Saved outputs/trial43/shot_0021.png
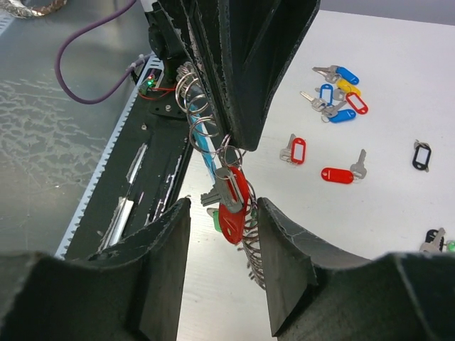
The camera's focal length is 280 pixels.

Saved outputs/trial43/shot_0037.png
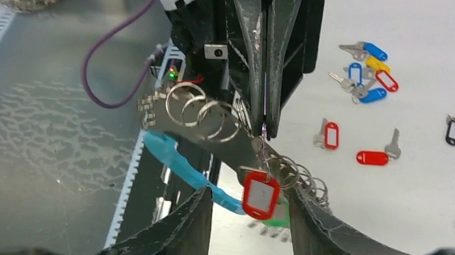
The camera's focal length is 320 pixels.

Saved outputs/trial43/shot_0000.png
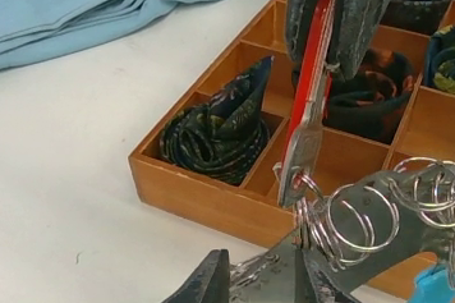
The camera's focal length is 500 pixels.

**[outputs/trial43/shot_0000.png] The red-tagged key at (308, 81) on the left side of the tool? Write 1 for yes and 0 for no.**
0

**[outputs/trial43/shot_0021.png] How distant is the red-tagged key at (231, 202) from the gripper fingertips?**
0.5 cm from the fingertips.

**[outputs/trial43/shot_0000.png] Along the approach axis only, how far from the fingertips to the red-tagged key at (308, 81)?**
Approx. 1.0 cm.

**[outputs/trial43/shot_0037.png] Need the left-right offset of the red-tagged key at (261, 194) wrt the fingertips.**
That's 0.5 cm to the right.

